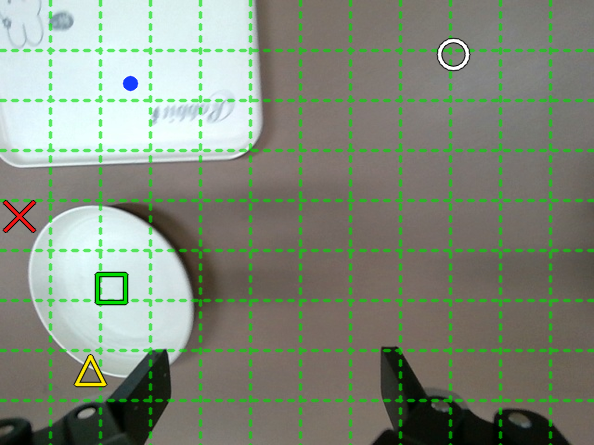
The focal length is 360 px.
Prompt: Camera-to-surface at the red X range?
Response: About 40.8 centimetres.

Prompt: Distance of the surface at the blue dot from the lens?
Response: About 34.3 centimetres.

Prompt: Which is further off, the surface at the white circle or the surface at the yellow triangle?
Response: The surface at the yellow triangle.

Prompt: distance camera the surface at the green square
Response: About 39.8 centimetres.

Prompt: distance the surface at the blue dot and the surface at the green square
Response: About 22.0 centimetres.

